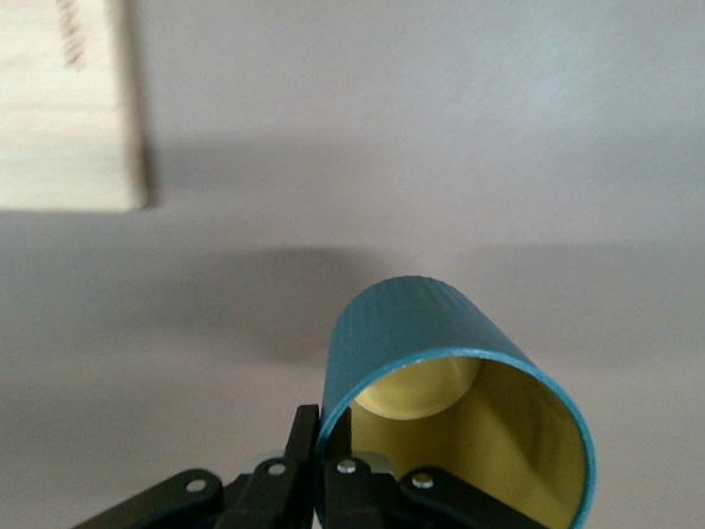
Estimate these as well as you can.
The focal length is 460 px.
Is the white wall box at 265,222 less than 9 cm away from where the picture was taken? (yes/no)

Not visible

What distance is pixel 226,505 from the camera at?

Around 10.9 cm

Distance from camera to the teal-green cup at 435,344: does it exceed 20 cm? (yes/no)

No

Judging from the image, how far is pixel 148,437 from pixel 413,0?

Around 36.4 cm

